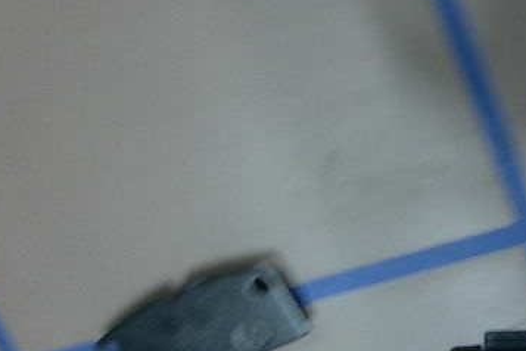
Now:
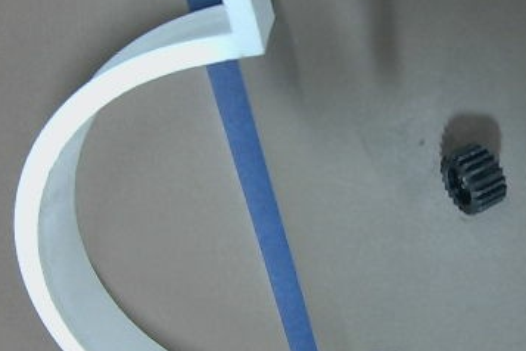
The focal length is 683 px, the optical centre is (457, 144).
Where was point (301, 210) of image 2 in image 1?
out of view
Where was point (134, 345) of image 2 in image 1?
out of view
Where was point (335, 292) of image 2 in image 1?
out of view
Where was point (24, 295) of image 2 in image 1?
out of view
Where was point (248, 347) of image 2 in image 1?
out of view
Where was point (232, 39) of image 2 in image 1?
out of view
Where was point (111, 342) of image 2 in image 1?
out of view
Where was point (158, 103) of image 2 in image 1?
out of view
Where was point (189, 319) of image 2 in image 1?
out of view
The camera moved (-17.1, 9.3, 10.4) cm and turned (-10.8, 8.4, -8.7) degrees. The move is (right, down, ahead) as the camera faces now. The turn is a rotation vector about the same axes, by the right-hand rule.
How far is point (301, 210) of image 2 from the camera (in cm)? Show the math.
Same point in image 1: out of view, so can't triangulate
Depth by eye ≈ 23.3 cm
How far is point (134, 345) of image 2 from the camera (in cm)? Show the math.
Same point in image 1: out of view, so can't triangulate
Depth by eye ≈ 24.6 cm
